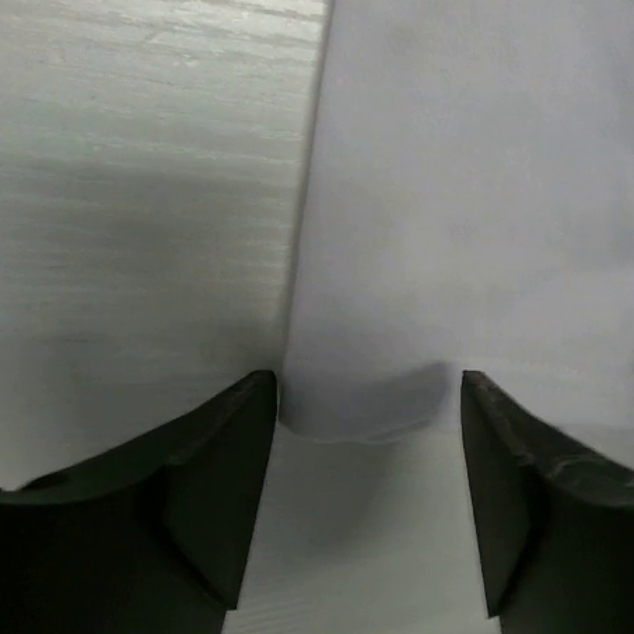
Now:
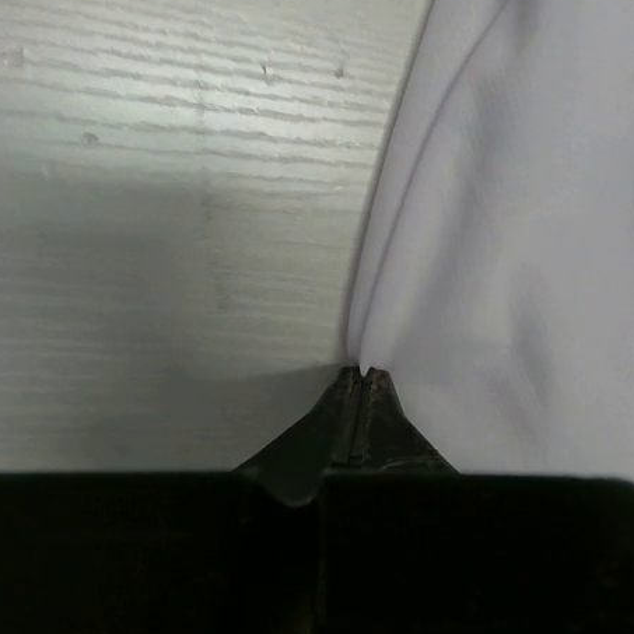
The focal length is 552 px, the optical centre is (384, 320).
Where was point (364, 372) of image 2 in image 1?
on the gripper
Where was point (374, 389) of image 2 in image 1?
on the gripper
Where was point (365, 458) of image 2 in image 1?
on the gripper
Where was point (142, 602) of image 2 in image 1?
on the gripper
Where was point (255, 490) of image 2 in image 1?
on the gripper
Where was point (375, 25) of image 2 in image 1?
out of view
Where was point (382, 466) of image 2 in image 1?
on the gripper
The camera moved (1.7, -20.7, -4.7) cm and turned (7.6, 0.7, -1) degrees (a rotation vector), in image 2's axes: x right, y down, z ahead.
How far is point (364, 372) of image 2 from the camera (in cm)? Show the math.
Same point in image 1: it moves with the camera, so can't triangulate
Estimated depth: about 14.0 cm
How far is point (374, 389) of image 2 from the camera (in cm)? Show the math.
Same point in image 1: it moves with the camera, so can't triangulate
Estimated depth: about 12.4 cm
